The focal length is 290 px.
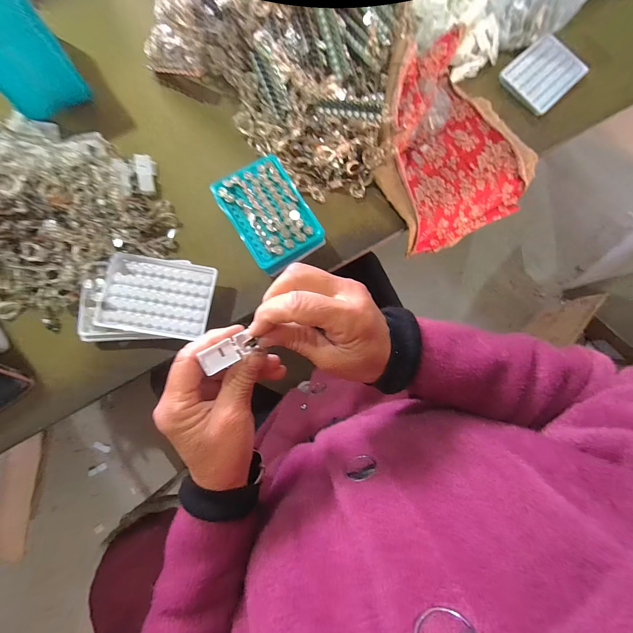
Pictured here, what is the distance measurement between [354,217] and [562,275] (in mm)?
1325

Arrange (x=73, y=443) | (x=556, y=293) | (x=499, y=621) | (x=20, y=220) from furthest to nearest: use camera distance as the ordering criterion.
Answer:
(x=556, y=293), (x=73, y=443), (x=20, y=220), (x=499, y=621)

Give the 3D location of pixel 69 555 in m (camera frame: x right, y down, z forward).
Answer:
(-0.793, 0.766, 0.936)

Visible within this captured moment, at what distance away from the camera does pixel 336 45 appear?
1.296 feet

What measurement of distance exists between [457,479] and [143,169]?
50.5cm

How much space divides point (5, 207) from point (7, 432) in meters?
0.264

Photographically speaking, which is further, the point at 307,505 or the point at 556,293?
the point at 556,293

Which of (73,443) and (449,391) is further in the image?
(73,443)

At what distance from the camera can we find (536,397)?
0.827 ft

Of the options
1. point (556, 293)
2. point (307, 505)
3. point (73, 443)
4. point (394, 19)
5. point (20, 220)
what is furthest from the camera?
point (556, 293)

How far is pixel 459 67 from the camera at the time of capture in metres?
0.474

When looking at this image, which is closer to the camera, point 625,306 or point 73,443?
point 73,443

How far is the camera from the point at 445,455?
0.735 feet

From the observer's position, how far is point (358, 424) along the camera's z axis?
0.309m

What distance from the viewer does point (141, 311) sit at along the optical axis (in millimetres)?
360

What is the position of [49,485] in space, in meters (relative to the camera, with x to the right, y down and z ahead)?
(-0.869, 0.548, 0.951)

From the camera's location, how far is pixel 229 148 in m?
0.434

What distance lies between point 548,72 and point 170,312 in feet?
2.327

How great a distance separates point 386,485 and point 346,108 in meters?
0.426

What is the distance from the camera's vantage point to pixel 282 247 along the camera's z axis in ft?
1.209

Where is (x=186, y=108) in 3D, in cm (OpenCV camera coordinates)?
(-19.8, -31.6, 44.4)

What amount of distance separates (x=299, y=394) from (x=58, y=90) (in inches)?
21.75

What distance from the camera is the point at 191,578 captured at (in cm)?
22.8
